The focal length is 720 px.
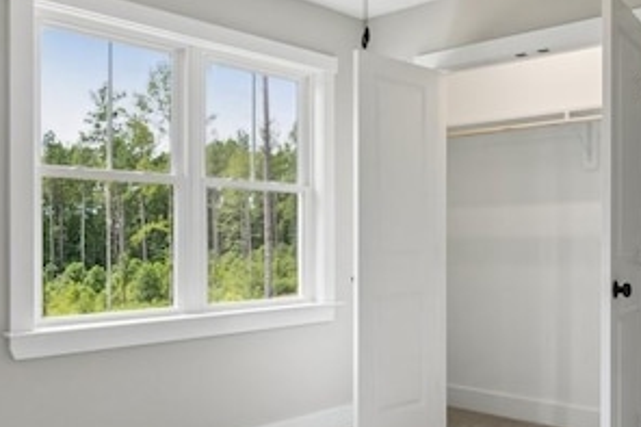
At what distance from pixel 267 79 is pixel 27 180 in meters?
1.56

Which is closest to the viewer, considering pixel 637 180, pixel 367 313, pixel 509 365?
pixel 637 180

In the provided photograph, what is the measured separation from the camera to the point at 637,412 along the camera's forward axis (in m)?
3.06

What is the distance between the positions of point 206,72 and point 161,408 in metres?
1.73

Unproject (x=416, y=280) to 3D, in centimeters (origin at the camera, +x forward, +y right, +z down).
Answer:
(400, 55, 38)

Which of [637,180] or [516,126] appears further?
[516,126]

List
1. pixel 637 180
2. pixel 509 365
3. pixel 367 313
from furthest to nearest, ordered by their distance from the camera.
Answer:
pixel 509 365
pixel 367 313
pixel 637 180

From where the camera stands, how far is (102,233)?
11.4 feet

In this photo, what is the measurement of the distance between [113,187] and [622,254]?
231 cm

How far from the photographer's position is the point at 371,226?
3.75m

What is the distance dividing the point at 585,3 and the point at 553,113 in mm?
881

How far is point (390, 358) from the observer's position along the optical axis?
3.82 meters

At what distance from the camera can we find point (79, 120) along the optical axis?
3.44 metres

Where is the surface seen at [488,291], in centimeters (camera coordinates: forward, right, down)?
(475, 113, 53)

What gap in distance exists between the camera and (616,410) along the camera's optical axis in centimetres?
274

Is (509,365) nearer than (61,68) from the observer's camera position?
No

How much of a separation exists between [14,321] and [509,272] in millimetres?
2948

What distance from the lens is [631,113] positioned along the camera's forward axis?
297cm

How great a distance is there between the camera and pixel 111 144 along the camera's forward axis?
3.52m

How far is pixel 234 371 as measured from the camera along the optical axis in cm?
383

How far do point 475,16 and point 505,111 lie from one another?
2.53ft

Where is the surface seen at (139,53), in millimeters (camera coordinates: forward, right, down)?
(3664, -864, -772)

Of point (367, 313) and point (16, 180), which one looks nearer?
point (16, 180)
